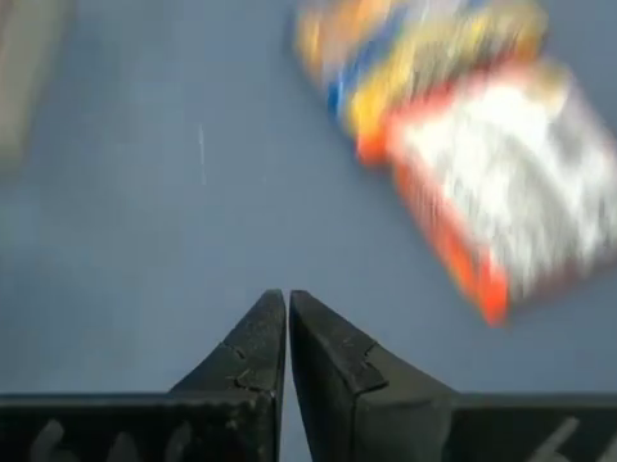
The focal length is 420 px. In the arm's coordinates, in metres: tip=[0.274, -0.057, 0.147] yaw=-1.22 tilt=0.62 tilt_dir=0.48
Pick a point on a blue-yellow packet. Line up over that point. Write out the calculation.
Blue-yellow packet: pixel (383, 49)
Spot straight below the gripper: (289, 330)
Offset right in the image ≈ 0.065 m
Offset up in the image ≈ 0.175 m
Image right, in the arm's axes = (cos(yaw), sin(yaw)) = (cos(-1.22), sin(-1.22)) = (0.344, -0.939)
Image up, in the arm's axes = (-sin(yaw), cos(yaw)) = (0.939, 0.344)
Move = offset right × image right + offset up × image up = 0.065 × (0.344, -0.939) + 0.175 × (0.939, 0.344) = (0.187, -0.001) m
Target = tip + move = (0.274, -0.057) + (0.187, -0.001) = (0.461, -0.058) m
Length of the move = √(0.187² + (-0.001)²) = 0.187 m
Lined up before the move (within 0.02 m)? 0.187 ≥ 0.02, so no
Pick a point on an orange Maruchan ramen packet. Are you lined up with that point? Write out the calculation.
Orange Maruchan ramen packet: pixel (521, 188)
Spot straight below the gripper: (289, 330)
Offset right in the image ≈ 0.126 m
Offset up in the image ≈ 0.072 m
Image right, in the arm's axes = (cos(yaw), sin(yaw)) = (cos(-1.22), sin(-1.22)) = (0.344, -0.939)
Image up, in the arm's axes = (-sin(yaw), cos(yaw)) = (0.939, 0.344)
Move = offset right × image right + offset up × image up = 0.126 × (0.344, -0.939) + 0.072 × (0.939, 0.344) = (0.111, -0.094) m
Target = tip + move = (0.274, -0.057) + (0.111, -0.094) = (0.385, -0.151) m
Length of the move = √(0.111² + (-0.094)²) = 0.145 m
Lined up (within 0.02 m)? 0.145 ≥ 0.02, so no
